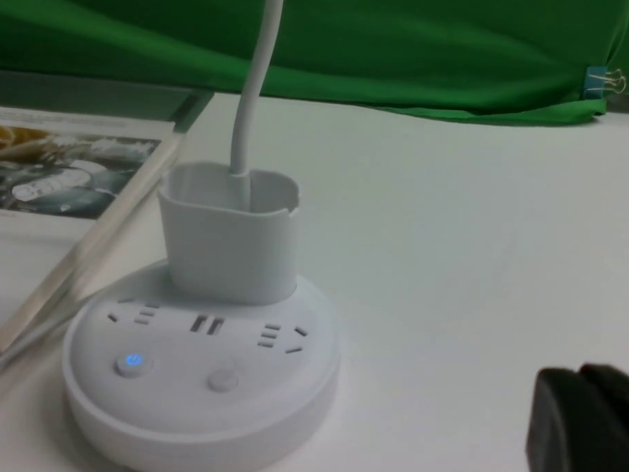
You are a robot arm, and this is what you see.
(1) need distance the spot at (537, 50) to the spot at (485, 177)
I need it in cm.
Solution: about 17.8 centimetres
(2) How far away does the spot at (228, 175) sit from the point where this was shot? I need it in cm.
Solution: about 31.8 centimetres
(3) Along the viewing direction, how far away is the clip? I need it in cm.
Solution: about 61.0 centimetres
